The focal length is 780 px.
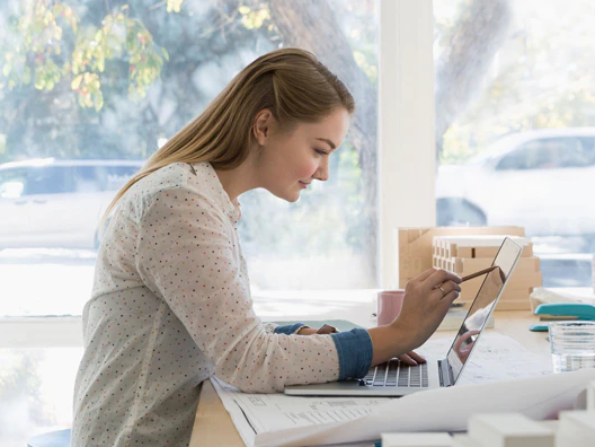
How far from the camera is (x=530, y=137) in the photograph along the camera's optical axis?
2877 millimetres

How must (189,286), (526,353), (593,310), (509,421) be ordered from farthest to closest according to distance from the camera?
(593,310), (526,353), (189,286), (509,421)

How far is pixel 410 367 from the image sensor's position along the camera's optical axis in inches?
46.5

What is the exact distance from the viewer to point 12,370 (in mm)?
2878

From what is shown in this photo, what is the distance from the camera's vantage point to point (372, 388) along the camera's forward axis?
1.00 meters

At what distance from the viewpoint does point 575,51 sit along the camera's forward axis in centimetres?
286

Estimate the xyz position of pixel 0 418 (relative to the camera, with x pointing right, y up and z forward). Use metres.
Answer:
(-1.03, -0.67, 2.70)

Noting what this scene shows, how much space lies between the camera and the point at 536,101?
287 centimetres

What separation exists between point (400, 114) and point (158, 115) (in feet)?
2.89

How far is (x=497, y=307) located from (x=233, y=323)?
39.4 inches

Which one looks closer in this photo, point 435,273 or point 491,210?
point 435,273

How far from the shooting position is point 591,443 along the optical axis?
33 cm

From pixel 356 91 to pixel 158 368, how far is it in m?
1.92

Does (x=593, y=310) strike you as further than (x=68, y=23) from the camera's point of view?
No

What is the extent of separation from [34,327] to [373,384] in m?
2.06

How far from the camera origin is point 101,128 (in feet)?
9.23

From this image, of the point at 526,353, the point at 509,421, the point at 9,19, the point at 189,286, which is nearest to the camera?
the point at 509,421

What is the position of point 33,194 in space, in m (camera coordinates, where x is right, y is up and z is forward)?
(-0.96, 0.10, 2.82)

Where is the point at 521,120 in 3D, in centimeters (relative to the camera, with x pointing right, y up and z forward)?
(82, 38, 288)

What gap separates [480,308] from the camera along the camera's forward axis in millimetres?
1182

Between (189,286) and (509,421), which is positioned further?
(189,286)

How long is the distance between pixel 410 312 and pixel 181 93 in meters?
1.92

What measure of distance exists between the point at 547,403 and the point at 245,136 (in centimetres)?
75
